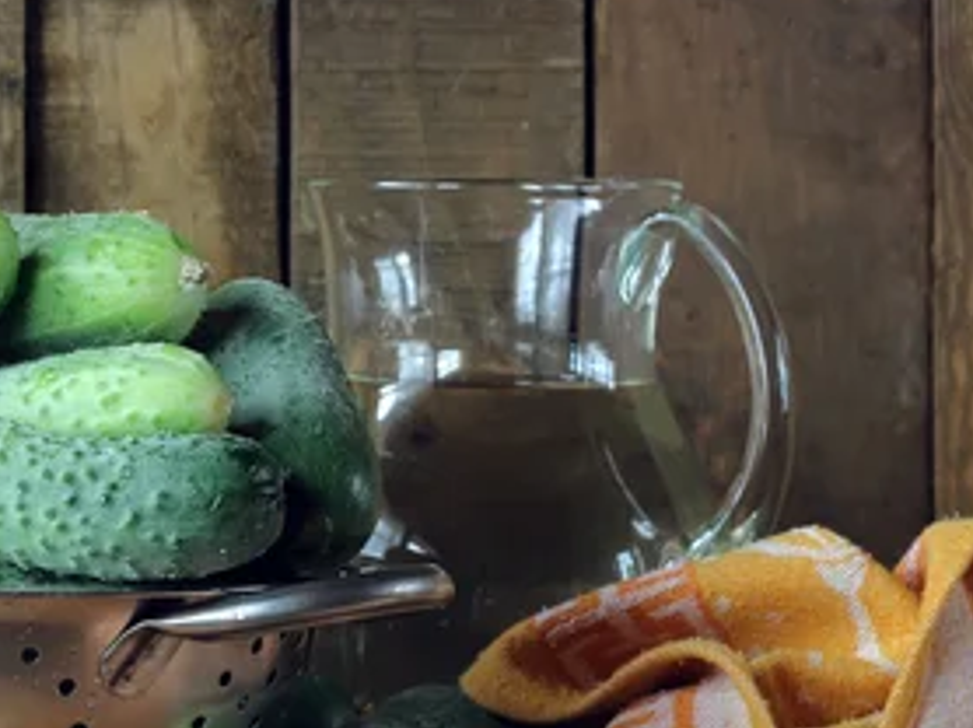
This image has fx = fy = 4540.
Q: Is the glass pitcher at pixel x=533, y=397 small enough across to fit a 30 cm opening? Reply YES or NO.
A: YES
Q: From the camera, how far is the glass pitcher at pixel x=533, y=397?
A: 1.602 m
